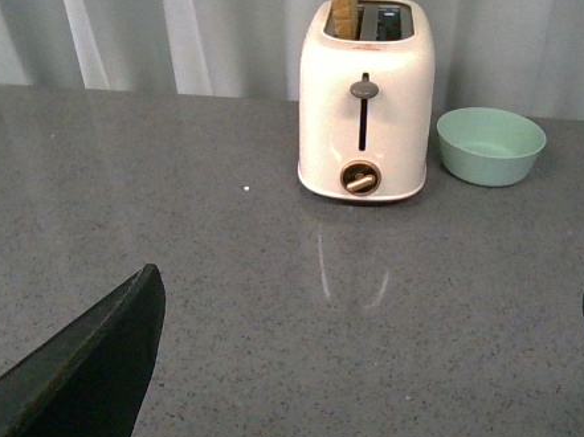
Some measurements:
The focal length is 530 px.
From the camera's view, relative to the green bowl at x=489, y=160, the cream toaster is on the left.
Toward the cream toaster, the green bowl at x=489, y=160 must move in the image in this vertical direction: up.
